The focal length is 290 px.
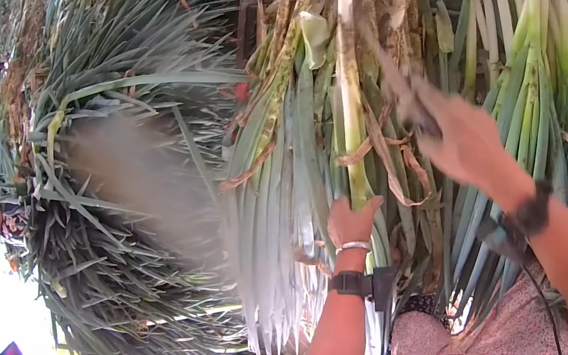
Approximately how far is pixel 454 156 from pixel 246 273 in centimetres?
46.7

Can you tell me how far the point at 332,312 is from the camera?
14.29 inches

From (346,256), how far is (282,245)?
20.1 cm

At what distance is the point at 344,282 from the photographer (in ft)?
1.27

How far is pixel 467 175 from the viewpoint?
264 mm

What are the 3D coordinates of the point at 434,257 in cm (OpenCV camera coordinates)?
(31.7, 17.4, 55.0)

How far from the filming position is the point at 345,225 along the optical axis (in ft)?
1.45

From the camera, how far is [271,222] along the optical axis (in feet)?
1.85

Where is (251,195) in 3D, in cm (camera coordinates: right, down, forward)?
(-6.0, 3.2, 53.6)

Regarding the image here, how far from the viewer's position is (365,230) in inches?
17.14

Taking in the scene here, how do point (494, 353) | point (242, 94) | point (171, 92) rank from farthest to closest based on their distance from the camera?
point (171, 92)
point (242, 94)
point (494, 353)

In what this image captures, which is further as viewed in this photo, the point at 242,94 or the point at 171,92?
the point at 171,92

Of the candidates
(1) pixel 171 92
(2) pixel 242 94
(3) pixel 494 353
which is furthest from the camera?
(1) pixel 171 92

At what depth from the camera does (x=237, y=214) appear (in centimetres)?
54.1

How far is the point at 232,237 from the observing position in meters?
0.56

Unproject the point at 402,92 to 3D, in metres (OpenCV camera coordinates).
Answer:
(0.141, -0.107, 0.329)

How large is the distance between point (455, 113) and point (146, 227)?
895 millimetres

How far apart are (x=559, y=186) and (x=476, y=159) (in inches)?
11.09

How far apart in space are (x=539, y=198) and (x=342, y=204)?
30.3 centimetres

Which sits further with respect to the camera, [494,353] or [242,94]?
[242,94]

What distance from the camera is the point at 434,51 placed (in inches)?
19.93

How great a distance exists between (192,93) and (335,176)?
0.53m
